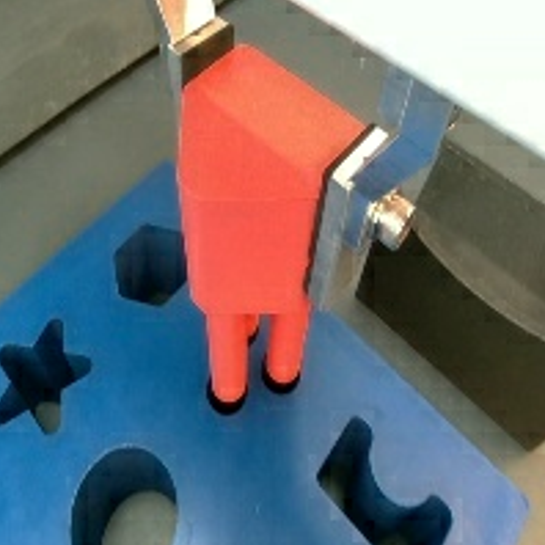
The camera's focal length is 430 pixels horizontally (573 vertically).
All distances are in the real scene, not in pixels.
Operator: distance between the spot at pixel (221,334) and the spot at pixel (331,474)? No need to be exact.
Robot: ~11 cm.
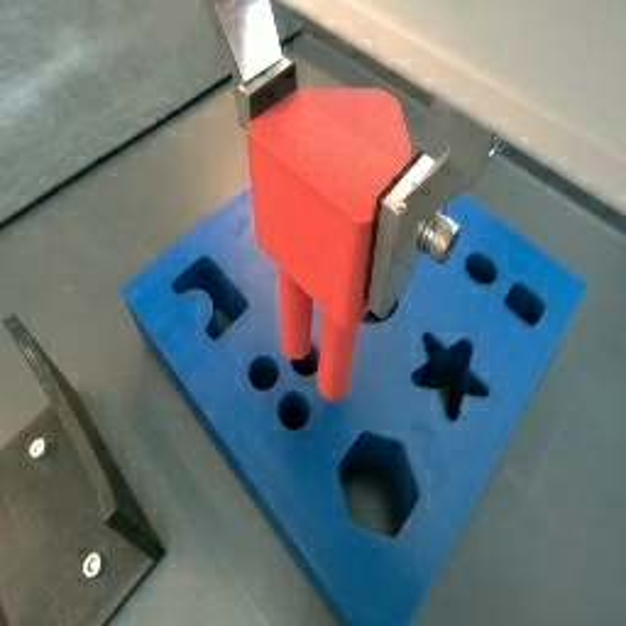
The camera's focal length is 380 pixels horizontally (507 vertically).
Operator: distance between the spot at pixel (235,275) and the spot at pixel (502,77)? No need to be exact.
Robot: ~22 cm.
